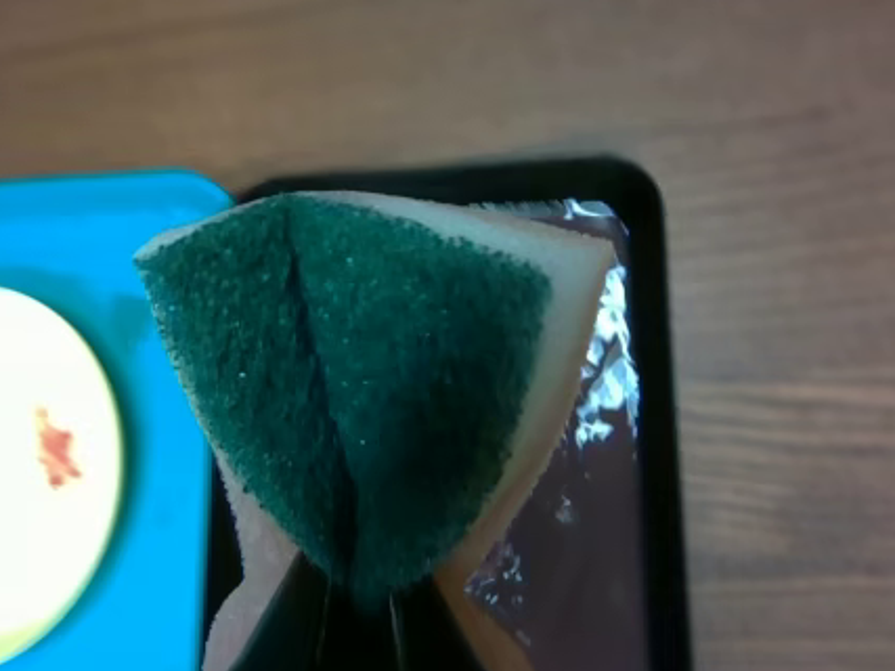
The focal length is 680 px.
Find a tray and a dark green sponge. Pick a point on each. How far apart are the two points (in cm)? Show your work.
Tray: pixel (42, 237), depth ≈ 37.3 cm
Dark green sponge: pixel (351, 323), depth ≈ 8.4 cm
Gap in the image plane ≈ 17.8 cm
Depth gap = 37.3 - 8.4 = 28.9 cm
Distance = √(gap in the image plane² + depth gap²) = √(17.8² + 28.9²) = 33.9 cm
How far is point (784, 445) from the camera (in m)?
0.276
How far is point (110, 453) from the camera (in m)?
0.330
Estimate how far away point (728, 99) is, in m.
0.310
